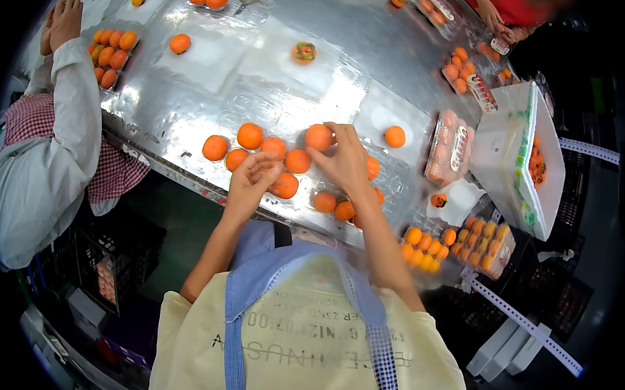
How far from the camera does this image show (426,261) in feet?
1.79

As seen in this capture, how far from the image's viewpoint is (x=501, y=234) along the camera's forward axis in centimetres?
45.3

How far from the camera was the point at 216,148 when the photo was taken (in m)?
0.36

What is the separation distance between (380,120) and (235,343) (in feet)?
1.62

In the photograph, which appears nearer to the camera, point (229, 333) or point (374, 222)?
point (229, 333)

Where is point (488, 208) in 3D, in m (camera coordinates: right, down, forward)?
(0.731, 0.061, 0.651)

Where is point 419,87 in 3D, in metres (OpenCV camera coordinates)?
(0.288, -0.286, 0.461)

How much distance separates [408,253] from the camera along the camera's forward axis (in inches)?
20.69

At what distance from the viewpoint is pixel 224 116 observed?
389 millimetres

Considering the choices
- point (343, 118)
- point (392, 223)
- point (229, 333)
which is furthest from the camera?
point (392, 223)

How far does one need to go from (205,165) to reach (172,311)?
0.29 meters

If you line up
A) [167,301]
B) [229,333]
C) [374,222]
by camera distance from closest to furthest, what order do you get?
[229,333]
[167,301]
[374,222]

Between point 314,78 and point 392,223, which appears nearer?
point 314,78

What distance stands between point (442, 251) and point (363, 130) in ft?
1.47

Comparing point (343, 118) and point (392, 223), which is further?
point (392, 223)

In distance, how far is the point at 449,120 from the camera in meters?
0.46

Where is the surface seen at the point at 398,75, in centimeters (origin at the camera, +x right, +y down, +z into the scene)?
(21.9, -30.4, 44.5)

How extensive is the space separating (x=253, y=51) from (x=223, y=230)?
357 millimetres

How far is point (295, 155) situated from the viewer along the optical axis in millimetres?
408

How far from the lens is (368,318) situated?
206 millimetres

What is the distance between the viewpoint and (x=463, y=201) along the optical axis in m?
0.53

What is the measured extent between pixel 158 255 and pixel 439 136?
171.1cm

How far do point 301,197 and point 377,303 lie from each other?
28.8 centimetres
